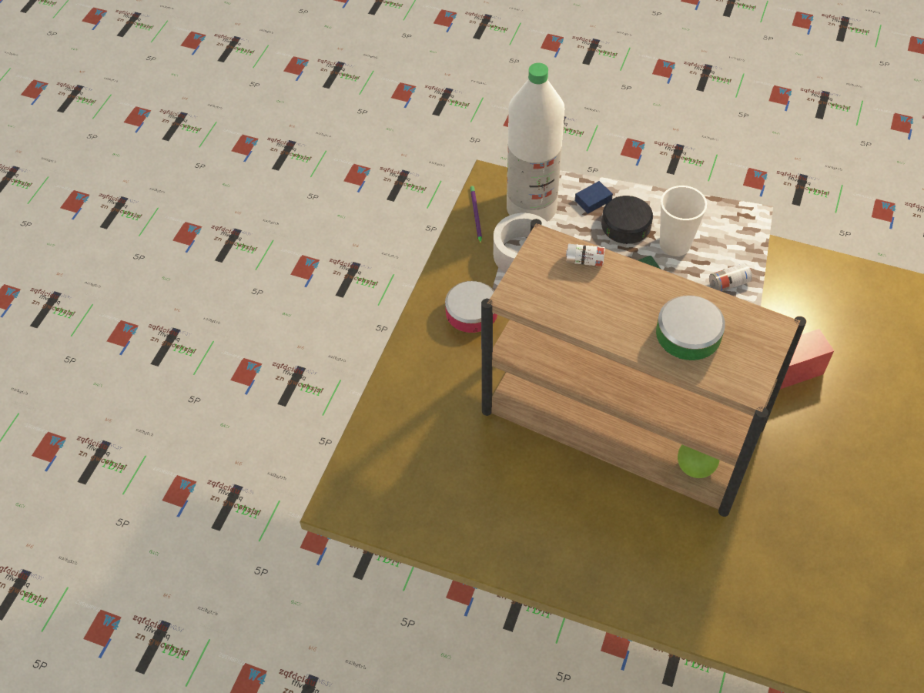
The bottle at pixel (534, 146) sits 5.9 feet from the camera.
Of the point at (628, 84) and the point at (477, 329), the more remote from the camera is the point at (628, 84).
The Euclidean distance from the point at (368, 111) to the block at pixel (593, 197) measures 5.3 feet.
